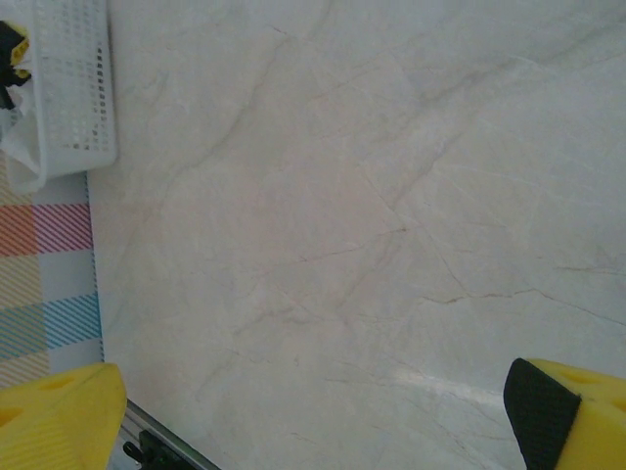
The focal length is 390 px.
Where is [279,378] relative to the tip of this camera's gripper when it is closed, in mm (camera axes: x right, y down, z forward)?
(-28, 96, 260)

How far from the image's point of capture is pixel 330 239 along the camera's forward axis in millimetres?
296

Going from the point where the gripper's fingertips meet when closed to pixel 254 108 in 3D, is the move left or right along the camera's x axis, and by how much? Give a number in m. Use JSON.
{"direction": "left", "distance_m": 0.050}

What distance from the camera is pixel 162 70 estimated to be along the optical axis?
0.454 meters

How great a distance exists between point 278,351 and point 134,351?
35.1 cm

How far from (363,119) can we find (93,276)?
0.671 meters

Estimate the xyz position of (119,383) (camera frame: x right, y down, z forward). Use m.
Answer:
(-0.045, 0.035, 0.092)

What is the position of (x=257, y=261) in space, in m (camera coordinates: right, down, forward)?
(-0.047, 0.024, 0.359)

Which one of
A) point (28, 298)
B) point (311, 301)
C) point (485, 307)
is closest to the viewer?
point (485, 307)

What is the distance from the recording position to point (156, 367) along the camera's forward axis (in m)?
0.540

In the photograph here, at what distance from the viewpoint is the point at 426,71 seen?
0.232m

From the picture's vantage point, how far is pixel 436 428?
9.72 inches

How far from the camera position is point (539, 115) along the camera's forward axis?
0.193 metres

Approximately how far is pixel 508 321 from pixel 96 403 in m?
0.203

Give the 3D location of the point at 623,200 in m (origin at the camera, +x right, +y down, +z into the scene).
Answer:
(0.144, -0.016, 0.173)

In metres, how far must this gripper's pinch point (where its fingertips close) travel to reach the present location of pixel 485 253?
0.161

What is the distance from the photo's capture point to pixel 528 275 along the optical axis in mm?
203

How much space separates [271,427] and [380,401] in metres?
0.141

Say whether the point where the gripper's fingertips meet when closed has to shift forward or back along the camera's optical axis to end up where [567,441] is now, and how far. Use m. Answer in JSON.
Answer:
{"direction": "back", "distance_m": 0.020}

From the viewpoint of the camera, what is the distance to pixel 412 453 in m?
0.261

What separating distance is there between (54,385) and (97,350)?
0.774 m

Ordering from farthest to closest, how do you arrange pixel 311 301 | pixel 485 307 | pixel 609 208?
pixel 311 301 → pixel 485 307 → pixel 609 208

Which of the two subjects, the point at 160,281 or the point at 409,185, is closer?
the point at 409,185

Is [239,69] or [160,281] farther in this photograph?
[160,281]

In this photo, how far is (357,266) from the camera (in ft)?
0.919

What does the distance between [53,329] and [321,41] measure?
2.274ft
